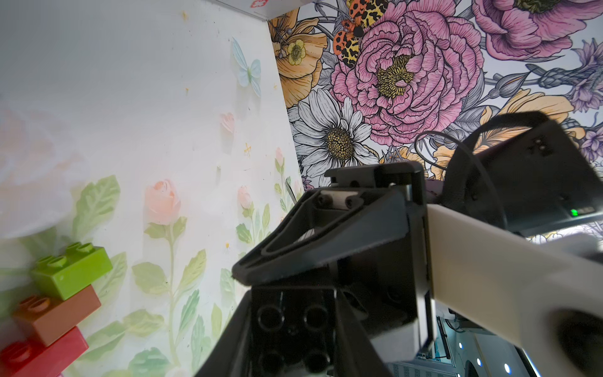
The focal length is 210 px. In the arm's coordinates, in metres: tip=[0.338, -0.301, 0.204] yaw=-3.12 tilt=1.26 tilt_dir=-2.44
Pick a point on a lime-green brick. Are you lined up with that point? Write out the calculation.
Lime-green brick: pixel (63, 274)
Where the gripper would land, going straight down: (89, 270)
Gap right in the image: about -0.015 m
Gap up in the image: about 0.000 m
Image right, in the arm's axes = (cos(yaw), sin(yaw)) = (cos(-3.12), sin(-3.12)) = (-1.000, -0.022)
Image up, in the arm's axes = (-sin(yaw), cos(yaw)) = (0.022, -1.000)
Move = gap right * image right + gap up * image up = -0.015 * (-1.000, -0.022) + 0.000 * (0.022, -1.000) = (0.015, 0.000) m
Target = tip + move = (0.338, -0.301) + (0.015, 0.000) = (0.353, -0.301) m
Distance to move = sqrt(0.015^2 + 0.000^2) = 0.015 m
Lined up (within 0.02 m)? 0.015 < 0.02, so yes
